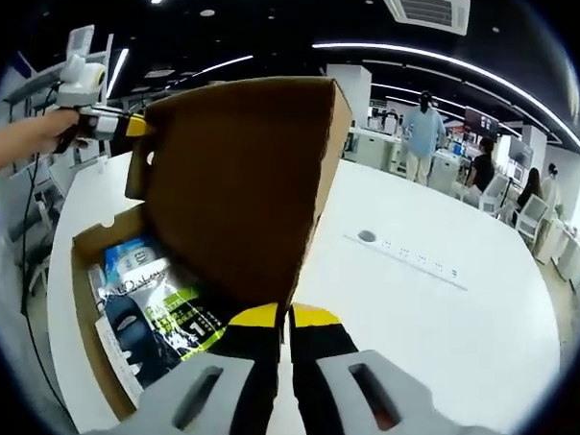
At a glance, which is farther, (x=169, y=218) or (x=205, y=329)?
(x=169, y=218)

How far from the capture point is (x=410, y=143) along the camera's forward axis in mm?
2084

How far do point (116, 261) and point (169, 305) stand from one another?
0.171 metres

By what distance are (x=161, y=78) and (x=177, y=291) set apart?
289.39 inches

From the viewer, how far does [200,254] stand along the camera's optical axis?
194 millimetres

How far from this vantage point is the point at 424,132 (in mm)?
1864

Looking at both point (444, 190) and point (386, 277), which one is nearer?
point (386, 277)

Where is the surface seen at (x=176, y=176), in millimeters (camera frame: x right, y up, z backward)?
(-136, 49, -211)

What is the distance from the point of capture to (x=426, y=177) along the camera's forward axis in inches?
86.10

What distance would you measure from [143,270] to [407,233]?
50.3 cm

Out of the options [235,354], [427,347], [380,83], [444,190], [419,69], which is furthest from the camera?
[380,83]

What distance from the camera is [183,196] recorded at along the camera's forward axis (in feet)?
0.667

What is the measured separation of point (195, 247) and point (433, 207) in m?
0.689

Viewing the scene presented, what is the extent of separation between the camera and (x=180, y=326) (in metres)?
0.144

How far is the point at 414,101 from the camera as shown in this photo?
14.754 feet

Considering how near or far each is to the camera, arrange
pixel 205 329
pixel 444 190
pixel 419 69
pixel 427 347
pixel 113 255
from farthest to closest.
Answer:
pixel 419 69 > pixel 444 190 > pixel 113 255 > pixel 427 347 > pixel 205 329

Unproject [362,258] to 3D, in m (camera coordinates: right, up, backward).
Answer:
(0.129, -0.073, -0.338)

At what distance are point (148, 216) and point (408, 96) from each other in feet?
22.241

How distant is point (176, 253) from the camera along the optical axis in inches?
8.88

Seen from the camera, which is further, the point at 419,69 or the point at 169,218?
the point at 419,69

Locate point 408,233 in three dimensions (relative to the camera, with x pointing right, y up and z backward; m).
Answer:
(0.277, -0.038, -0.414)

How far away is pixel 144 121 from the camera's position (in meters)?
0.219

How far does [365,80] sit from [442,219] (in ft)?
18.454
